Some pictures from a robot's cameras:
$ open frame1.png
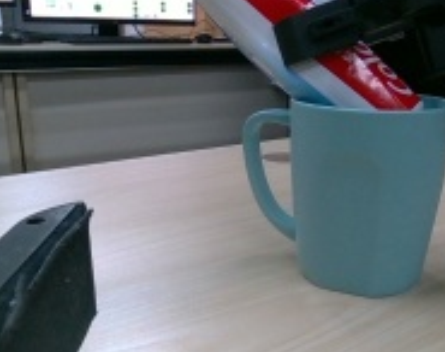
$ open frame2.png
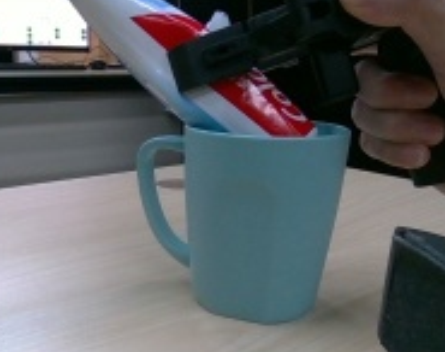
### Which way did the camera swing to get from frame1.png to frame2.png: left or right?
right

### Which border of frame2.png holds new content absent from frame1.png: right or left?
right

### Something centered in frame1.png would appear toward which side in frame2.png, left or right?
left

